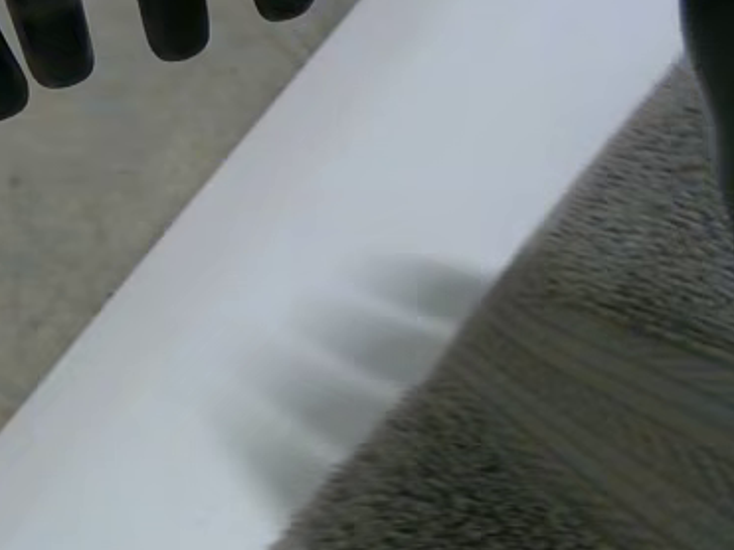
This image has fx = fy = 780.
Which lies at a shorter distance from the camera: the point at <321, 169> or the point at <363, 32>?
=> The point at <321, 169>
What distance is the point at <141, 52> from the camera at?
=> 52.4 cm
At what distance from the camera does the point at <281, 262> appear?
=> 35.1 cm
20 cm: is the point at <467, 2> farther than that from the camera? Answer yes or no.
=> Yes
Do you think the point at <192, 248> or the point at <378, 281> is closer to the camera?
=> The point at <378, 281>
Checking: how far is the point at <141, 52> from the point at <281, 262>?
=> 25.5 cm
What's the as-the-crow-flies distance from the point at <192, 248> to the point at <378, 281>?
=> 21.8 cm
